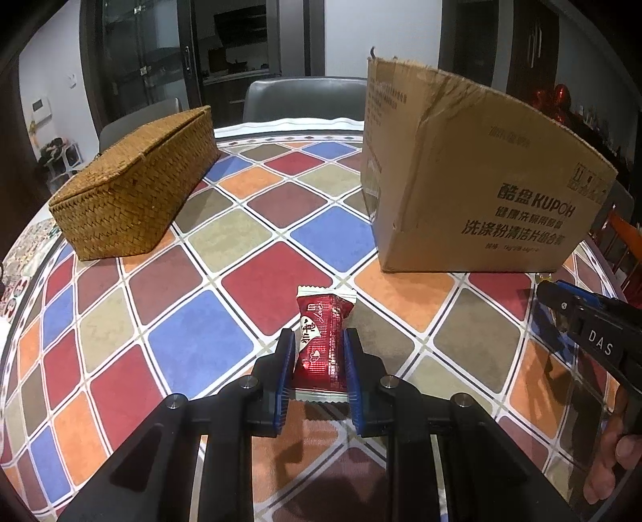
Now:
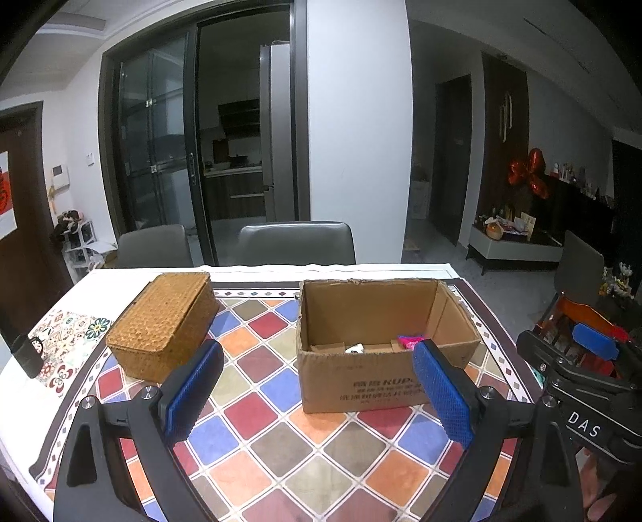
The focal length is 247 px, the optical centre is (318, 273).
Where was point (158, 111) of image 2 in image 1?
[147, 20]
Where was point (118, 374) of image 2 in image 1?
[71, 263]
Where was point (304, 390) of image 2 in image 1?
[409, 201]
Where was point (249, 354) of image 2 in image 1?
[268, 193]
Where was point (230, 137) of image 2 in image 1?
[228, 45]
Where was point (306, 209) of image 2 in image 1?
hidden
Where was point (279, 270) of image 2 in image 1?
[301, 122]
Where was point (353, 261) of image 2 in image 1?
hidden
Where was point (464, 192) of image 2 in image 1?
hidden
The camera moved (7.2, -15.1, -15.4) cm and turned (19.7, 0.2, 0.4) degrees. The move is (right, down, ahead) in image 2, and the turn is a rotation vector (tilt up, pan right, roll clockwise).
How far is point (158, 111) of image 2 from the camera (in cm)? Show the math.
In image 1: (147, 20)
Lens distortion: too large to triangulate
Depth ≈ 115.0 cm
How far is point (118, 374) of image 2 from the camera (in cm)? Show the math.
In image 1: (71, 263)
Lens distortion: too large to triangulate
Depth ≈ 35.6 cm
